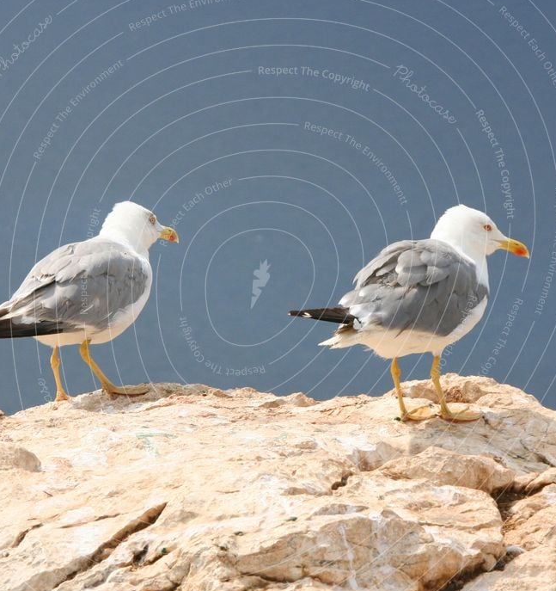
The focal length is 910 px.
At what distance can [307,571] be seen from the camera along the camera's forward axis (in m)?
6.13

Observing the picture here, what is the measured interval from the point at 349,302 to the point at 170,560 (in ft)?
18.0

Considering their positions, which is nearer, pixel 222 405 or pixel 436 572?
pixel 436 572

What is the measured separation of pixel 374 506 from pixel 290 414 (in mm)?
5056

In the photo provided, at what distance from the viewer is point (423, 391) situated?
12.8 m

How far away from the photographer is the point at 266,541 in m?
6.15

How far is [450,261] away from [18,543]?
6718 mm

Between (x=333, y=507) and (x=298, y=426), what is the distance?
387cm

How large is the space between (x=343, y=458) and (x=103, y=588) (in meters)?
3.06

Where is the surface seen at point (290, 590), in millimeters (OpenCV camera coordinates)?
(86, 1957, 5993)

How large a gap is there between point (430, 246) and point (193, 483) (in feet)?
18.6

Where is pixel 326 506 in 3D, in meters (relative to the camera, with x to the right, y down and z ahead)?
(0.35, 1.51, 6.50)

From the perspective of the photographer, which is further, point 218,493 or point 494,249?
point 494,249

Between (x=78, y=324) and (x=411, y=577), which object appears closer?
(x=411, y=577)

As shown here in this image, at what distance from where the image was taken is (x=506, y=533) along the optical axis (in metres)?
7.51

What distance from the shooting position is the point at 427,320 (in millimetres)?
11052

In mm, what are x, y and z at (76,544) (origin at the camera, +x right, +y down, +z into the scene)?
(-1463, 1800, 6514)

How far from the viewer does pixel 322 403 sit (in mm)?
12661

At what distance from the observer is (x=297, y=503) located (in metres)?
6.61

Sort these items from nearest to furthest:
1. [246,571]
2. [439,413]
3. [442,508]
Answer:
[246,571]
[442,508]
[439,413]

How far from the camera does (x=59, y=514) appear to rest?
7.03 metres

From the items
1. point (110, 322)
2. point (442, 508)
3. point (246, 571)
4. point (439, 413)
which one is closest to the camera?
point (246, 571)

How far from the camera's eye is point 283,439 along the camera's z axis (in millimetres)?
9234
